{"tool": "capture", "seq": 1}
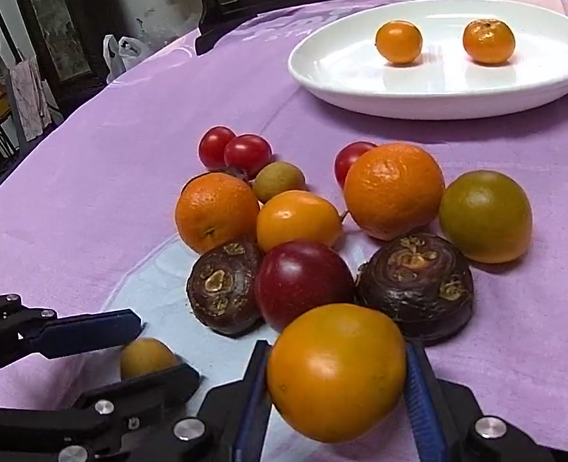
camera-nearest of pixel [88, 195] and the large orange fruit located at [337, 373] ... The large orange fruit located at [337, 373]
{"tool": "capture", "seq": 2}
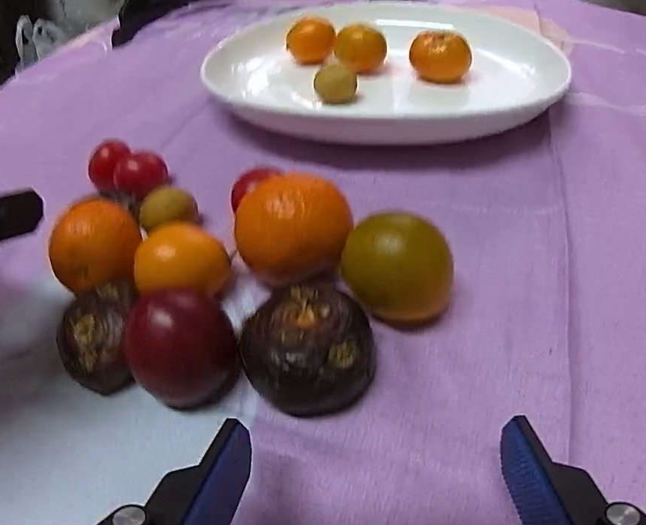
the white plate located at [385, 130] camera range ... 215mm
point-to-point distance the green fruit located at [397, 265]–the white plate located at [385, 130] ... 93mm
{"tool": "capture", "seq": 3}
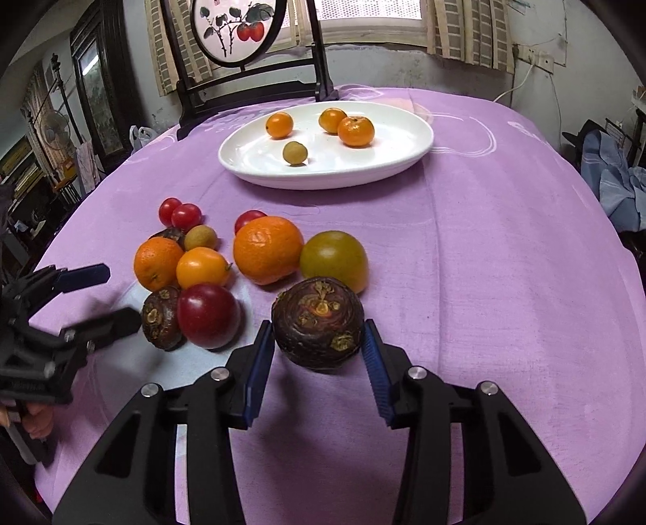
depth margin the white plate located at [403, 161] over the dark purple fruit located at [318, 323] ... 82mm
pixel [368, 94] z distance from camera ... 420mm
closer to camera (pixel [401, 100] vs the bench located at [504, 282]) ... The bench located at [504, 282]
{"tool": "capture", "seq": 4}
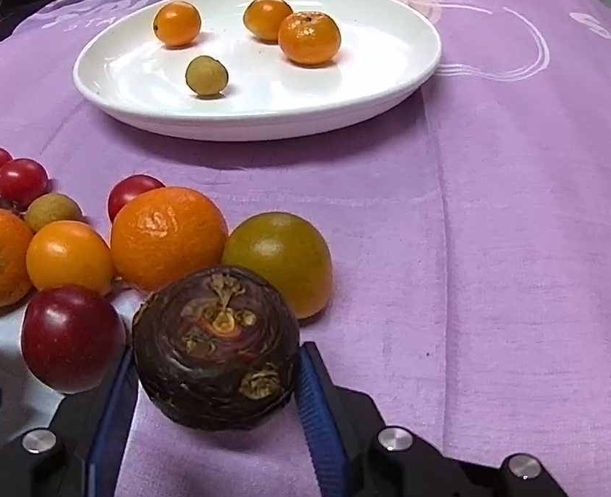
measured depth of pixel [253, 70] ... 295mm
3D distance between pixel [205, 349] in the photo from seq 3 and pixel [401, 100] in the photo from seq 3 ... 465mm
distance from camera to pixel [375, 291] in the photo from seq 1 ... 143mm
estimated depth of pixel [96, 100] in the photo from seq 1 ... 534mm
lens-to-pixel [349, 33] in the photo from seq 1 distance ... 367mm
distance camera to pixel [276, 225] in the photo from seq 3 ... 144mm
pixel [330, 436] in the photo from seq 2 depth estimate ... 137mm
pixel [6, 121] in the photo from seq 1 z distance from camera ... 2504mm
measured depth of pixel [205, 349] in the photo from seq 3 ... 138mm
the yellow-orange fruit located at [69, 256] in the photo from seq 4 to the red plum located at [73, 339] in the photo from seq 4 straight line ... 40mm
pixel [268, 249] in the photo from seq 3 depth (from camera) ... 138mm
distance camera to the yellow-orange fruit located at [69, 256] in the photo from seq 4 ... 153mm
